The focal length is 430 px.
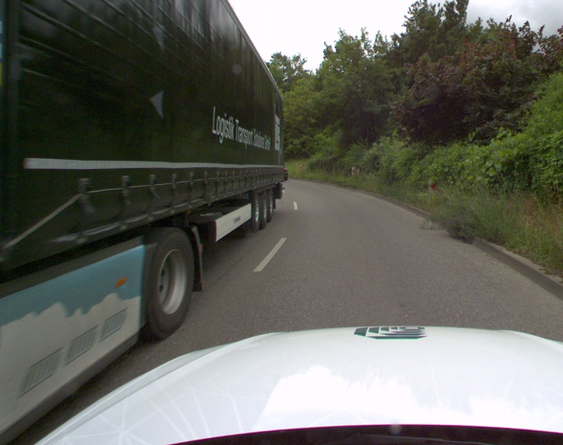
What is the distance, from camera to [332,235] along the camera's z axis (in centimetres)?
972

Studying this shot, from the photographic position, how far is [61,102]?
280 centimetres

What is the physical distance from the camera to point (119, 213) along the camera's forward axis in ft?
10.4

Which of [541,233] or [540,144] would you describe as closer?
[541,233]

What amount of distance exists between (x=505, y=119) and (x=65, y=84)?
11.5m

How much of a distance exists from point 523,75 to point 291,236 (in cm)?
873

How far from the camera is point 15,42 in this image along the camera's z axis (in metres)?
2.40

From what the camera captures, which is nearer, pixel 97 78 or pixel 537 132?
pixel 97 78

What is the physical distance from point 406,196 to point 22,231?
47.4 feet

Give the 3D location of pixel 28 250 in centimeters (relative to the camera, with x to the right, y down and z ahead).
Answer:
(-125, 12, 267)

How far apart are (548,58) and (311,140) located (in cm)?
3835

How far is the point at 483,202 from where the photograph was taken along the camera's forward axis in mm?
7262

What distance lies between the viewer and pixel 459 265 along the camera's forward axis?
6.30 metres

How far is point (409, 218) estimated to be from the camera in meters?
11.9

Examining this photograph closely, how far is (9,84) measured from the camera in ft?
7.94

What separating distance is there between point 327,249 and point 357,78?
71.0 feet

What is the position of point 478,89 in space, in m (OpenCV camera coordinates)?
(5.85, -3.84, 11.46)

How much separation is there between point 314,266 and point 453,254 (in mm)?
2399

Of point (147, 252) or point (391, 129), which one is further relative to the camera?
point (391, 129)

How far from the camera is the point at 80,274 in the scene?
10.3 ft

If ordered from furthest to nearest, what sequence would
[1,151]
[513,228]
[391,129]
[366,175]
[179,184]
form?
1. [391,129]
2. [366,175]
3. [513,228]
4. [179,184]
5. [1,151]

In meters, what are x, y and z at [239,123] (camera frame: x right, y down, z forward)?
(-0.59, -1.55, 7.02)

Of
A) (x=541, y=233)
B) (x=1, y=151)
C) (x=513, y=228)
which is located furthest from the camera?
(x=513, y=228)
